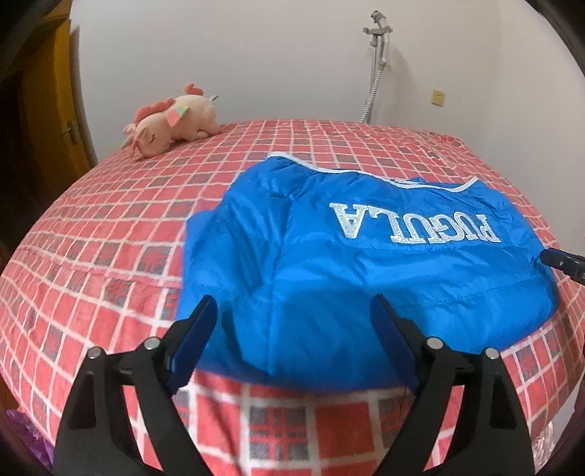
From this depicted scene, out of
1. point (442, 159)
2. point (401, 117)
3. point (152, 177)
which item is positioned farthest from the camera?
point (401, 117)

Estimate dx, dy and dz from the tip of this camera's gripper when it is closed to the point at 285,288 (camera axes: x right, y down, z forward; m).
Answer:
(-0.005, -0.003, 0.016)

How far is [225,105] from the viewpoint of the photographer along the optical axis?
1004 mm

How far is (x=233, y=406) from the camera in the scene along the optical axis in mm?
128

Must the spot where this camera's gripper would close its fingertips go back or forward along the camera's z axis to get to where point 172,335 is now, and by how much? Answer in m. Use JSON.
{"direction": "back", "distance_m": 0.056}

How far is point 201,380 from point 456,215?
1.032 ft

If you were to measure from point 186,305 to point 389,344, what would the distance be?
0.123 m

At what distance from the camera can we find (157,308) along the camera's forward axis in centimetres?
18.4

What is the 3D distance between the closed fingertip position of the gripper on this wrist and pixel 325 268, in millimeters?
40

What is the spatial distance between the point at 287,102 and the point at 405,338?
1.200 meters

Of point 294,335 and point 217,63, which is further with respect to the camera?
point 217,63

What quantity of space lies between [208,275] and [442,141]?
939 millimetres

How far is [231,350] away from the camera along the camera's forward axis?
11.9 cm

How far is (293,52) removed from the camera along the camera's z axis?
81.9cm

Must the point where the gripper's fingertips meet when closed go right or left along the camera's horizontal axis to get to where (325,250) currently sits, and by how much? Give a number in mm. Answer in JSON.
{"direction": "right", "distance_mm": 25}

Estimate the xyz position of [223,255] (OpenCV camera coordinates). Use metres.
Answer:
(-0.051, 0.011, 0.160)

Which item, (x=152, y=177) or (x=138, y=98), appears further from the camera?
(x=138, y=98)

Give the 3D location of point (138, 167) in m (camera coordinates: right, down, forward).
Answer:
(-0.406, -0.192, 0.461)

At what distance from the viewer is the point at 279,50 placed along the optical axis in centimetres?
81.1

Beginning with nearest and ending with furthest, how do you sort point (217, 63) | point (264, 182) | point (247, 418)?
point (247, 418) → point (264, 182) → point (217, 63)

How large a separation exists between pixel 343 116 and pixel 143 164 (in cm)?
99.0

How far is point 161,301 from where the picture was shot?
0.190m

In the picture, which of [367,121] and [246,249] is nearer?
[246,249]

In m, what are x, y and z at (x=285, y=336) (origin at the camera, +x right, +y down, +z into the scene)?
(-0.004, 0.055, 0.122)

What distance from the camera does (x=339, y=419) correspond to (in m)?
0.121

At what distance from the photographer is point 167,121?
478mm

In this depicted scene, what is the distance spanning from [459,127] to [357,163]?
1.209 metres
